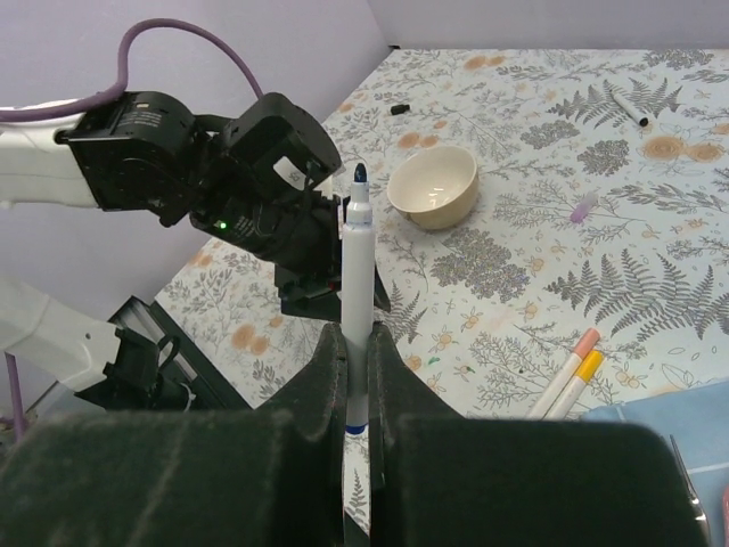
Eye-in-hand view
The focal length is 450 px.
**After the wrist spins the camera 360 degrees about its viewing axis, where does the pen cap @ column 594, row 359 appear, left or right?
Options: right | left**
right

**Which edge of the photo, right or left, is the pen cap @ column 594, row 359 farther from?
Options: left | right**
left

